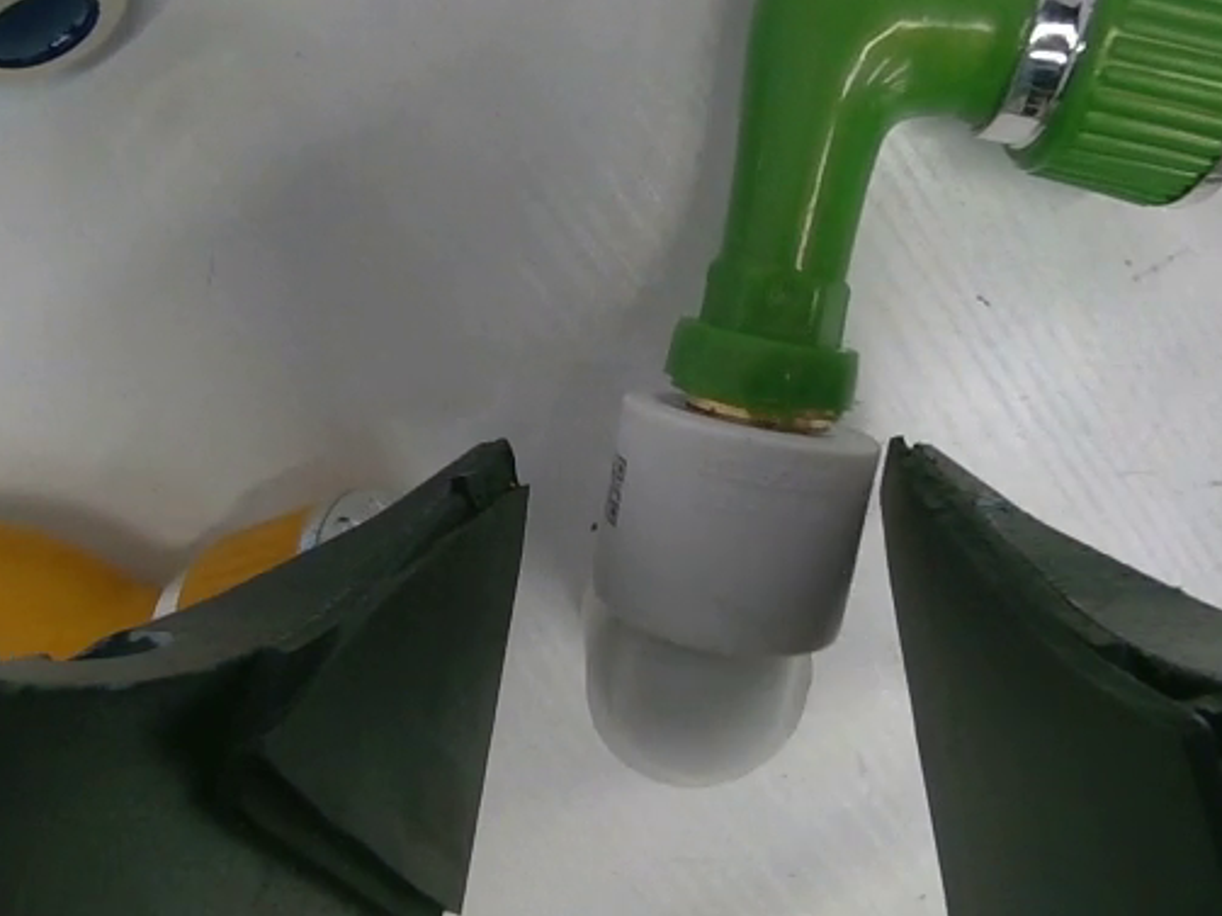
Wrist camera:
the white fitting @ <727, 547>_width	3.4 cm
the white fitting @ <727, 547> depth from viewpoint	12.3 cm
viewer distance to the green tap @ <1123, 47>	11.8 cm
